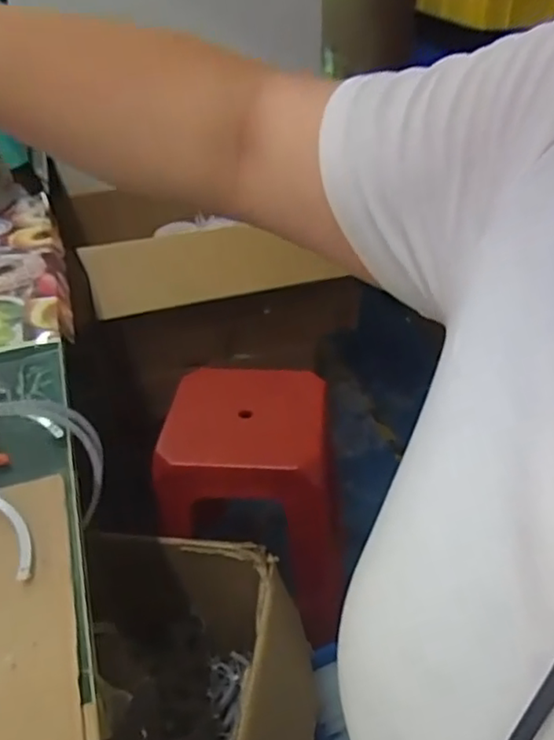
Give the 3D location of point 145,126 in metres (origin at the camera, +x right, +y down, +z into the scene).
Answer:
(-0.068, -0.127, 0.350)

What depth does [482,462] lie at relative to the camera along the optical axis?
19.9cm

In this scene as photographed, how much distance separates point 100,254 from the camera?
1.21m

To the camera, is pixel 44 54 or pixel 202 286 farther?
pixel 202 286

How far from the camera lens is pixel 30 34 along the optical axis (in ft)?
1.10

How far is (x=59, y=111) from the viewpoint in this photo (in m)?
0.35

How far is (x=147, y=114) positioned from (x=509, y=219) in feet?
0.68

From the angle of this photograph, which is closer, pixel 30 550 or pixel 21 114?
pixel 21 114

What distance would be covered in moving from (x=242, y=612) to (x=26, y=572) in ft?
1.81

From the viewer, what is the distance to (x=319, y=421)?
3.340 feet

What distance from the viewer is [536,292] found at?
8.21 inches

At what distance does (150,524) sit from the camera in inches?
37.26

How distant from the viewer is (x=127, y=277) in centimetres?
121.5

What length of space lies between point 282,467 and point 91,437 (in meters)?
0.39

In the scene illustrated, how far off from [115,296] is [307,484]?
0.53 m

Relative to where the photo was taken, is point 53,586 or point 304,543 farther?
point 304,543

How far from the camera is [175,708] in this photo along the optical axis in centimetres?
80.1

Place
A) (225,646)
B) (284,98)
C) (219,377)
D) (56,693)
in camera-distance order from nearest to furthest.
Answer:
(284,98) → (56,693) → (225,646) → (219,377)

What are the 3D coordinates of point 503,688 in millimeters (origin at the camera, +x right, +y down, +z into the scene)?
(63, 89, 158)

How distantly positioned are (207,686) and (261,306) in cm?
78.9

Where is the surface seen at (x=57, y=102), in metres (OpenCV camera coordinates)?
(-0.113, -0.137, 0.350)

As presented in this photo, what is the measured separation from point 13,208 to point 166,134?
2.564ft

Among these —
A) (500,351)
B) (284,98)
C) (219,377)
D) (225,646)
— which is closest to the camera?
(500,351)
